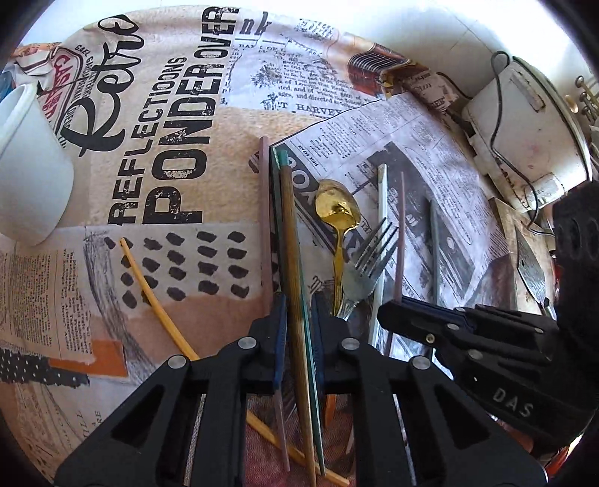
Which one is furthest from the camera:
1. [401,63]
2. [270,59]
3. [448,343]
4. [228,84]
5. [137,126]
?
[401,63]

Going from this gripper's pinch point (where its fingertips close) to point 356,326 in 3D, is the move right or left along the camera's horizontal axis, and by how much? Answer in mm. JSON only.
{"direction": "right", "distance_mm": 38}

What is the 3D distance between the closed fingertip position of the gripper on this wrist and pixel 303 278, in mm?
18

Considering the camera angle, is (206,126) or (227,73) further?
(227,73)

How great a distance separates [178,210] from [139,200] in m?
0.03

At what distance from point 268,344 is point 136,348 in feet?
0.29

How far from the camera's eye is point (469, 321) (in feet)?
0.37

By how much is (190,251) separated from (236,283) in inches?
1.34

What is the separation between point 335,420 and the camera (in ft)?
0.39

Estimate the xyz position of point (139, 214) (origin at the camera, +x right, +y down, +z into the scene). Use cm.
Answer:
(-10.5, -1.7, 12.2)

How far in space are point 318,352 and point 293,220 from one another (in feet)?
0.28

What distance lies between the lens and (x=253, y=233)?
0.14m

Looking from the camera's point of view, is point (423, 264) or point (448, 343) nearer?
point (448, 343)

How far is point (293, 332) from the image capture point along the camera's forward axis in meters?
0.12

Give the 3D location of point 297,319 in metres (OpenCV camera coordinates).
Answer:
(-0.002, 0.043, 0.123)

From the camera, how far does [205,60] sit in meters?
0.18

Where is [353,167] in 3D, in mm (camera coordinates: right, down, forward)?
(45, -63, 185)

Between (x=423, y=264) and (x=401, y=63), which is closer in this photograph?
(x=423, y=264)

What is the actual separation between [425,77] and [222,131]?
0.34 meters

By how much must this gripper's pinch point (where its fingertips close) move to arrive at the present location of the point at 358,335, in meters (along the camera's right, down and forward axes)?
(0.039, 0.028, 0.012)

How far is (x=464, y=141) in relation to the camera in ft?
0.98

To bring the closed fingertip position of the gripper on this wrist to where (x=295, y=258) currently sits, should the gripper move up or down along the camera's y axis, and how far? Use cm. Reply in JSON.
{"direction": "up", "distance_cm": 2.5}

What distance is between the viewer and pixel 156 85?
15.4cm

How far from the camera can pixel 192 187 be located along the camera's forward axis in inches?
5.49

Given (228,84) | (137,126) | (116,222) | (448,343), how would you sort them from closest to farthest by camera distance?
(448,343) < (116,222) < (137,126) < (228,84)

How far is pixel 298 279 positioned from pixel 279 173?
0.243 feet

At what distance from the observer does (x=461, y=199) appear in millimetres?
235
